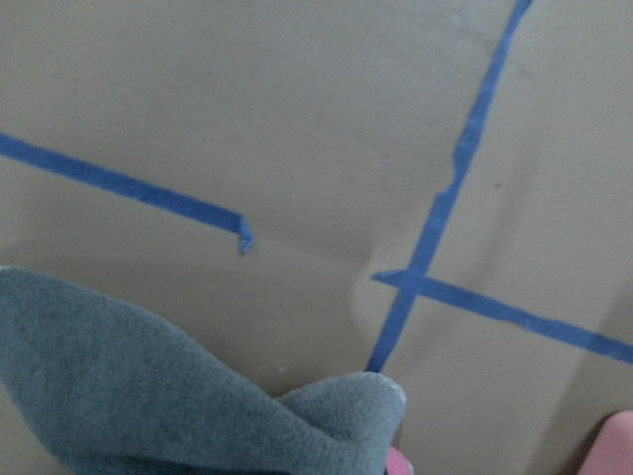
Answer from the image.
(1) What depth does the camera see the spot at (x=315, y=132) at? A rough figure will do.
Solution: 213 mm
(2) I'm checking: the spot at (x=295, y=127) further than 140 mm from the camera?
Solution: yes
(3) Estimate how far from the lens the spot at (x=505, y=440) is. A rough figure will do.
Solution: 244 mm
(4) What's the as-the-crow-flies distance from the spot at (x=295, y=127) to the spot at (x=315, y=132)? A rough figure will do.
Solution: 9 mm
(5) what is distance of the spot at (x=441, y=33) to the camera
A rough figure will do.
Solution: 206 mm
